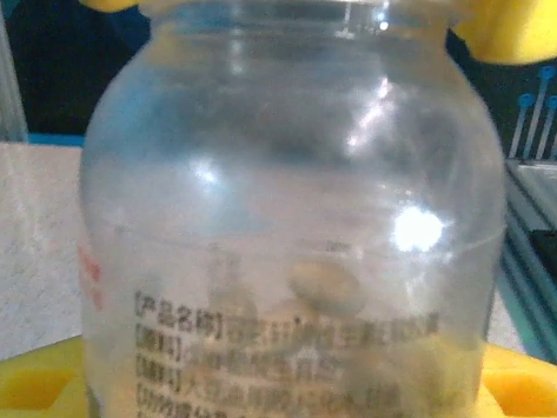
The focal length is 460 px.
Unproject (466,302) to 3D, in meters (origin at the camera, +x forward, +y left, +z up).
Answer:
(0.052, -0.021, -0.010)

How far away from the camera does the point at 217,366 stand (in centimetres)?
4.6

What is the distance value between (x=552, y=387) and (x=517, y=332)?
1.108 ft

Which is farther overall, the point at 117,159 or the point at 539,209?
the point at 539,209

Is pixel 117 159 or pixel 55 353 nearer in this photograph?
pixel 117 159

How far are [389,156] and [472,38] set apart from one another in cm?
1.9

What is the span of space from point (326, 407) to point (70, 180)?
601 millimetres

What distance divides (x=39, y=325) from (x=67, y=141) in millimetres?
459

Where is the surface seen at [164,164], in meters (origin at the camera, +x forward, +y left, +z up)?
(0.047, 0.012, 0.005)

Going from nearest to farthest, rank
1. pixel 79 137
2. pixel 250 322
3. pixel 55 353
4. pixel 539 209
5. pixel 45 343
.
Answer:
pixel 250 322
pixel 55 353
pixel 45 343
pixel 539 209
pixel 79 137

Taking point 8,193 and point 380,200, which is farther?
point 8,193

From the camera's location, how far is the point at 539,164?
652 mm

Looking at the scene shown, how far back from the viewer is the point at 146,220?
1.85 inches

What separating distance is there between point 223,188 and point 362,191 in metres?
0.014

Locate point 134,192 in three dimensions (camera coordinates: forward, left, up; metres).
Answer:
(0.048, 0.015, 0.002)

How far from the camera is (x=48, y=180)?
57.8 cm

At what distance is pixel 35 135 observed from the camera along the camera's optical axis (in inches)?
29.53

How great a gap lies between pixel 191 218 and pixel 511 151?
70.5 centimetres

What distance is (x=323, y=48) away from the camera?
1.87 inches

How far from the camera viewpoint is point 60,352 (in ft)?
0.250

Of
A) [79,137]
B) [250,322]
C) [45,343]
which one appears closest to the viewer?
[250,322]

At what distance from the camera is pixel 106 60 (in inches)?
26.56

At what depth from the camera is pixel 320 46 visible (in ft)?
0.156
